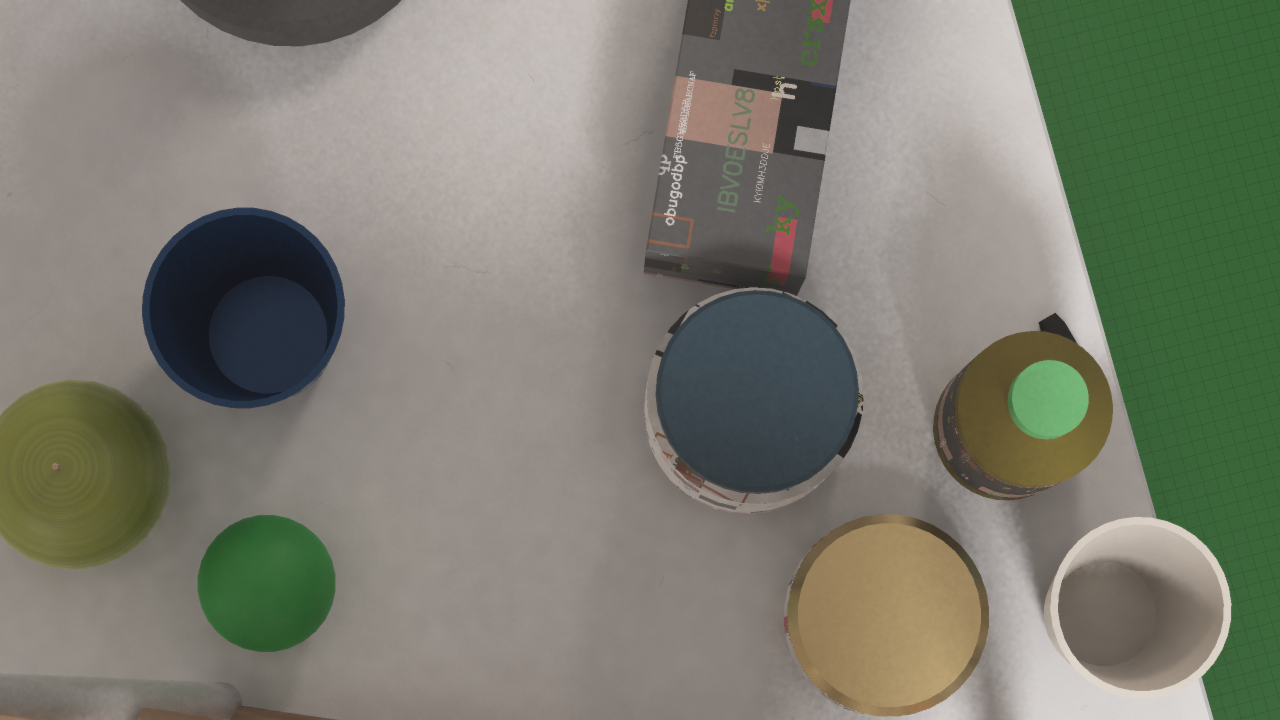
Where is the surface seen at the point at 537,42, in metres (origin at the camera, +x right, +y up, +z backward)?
(-0.045, 0.139, -1.340)

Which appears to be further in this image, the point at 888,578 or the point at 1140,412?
the point at 1140,412

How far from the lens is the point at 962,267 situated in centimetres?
133.2

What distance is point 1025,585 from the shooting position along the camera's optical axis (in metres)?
1.32

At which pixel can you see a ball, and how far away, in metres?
[266, 583], 1.255 metres

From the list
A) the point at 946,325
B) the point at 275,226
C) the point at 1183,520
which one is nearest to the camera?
the point at 275,226

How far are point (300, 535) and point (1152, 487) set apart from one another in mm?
809

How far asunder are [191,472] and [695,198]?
0.25 m

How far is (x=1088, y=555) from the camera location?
50.53 inches

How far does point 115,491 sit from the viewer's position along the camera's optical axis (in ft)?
4.10

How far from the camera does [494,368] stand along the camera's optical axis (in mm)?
1324

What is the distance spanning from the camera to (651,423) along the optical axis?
124.4 centimetres

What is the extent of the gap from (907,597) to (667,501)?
0.11 m

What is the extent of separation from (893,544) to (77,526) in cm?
33.8

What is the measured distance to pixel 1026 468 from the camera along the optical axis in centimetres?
122.1

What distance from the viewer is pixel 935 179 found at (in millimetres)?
1336

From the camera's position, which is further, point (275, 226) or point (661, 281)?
point (661, 281)

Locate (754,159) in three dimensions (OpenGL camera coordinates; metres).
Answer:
(0.047, 0.083, -1.265)

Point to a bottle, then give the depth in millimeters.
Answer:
(1023,416), 1191 millimeters
